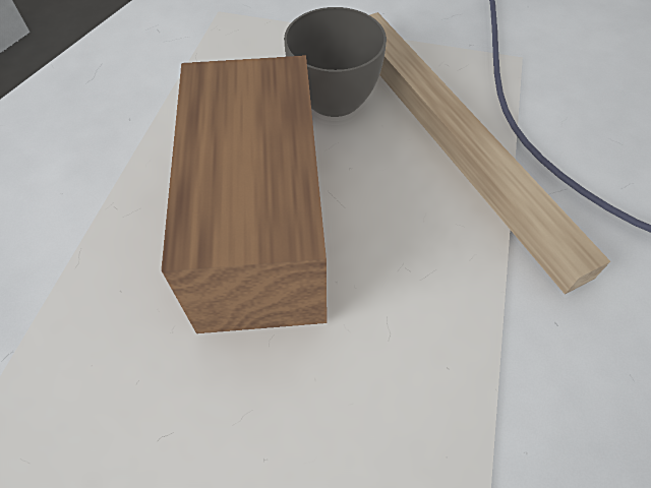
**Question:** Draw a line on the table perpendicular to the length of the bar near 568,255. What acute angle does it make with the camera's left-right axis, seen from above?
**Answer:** About 26 degrees

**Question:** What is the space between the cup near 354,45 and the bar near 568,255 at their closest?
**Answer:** About 1.1 centimeters

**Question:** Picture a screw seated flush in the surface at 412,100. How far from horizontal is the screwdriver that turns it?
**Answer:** About 0 degrees

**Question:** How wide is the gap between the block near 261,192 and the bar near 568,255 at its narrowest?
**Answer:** About 7.5 centimeters

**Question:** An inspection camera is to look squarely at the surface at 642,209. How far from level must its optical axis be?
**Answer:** About 90 degrees

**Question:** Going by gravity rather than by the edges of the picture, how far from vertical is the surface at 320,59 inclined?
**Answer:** About 22 degrees

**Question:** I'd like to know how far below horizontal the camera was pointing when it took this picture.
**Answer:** About 58 degrees

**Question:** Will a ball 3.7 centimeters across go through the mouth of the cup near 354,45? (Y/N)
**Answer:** Y

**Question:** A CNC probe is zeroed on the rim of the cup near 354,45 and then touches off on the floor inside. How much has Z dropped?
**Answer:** About 4.7 centimeters

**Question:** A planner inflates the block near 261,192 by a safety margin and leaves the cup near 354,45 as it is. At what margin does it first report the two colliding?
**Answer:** About 1.3 centimeters

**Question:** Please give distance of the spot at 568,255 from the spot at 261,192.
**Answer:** About 16.6 centimeters

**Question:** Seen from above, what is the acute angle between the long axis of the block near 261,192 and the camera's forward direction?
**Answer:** About 4 degrees

